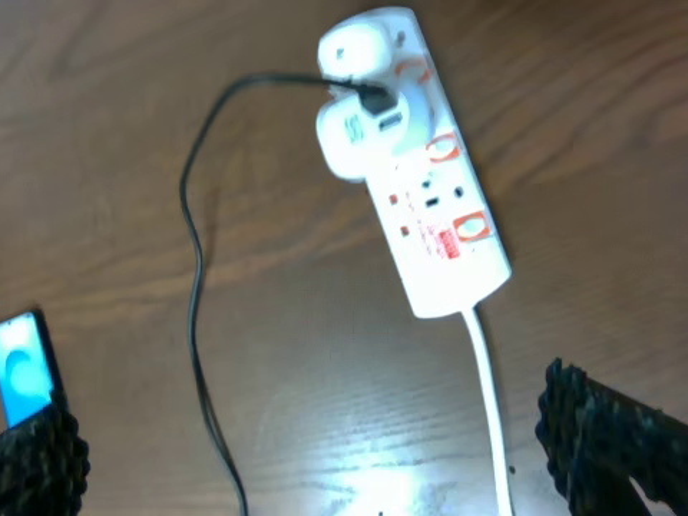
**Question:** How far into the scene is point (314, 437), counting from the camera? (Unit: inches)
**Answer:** 14.1 inches.

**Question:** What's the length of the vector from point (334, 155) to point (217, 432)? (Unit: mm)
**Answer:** 248 millimeters.

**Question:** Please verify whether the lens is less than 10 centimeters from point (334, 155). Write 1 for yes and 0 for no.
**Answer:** 0

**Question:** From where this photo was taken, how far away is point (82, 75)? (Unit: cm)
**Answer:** 40.4 centimeters.

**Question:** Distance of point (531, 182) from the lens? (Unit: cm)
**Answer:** 32.0 centimeters.

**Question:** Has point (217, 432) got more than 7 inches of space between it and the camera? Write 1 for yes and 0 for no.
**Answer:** 1

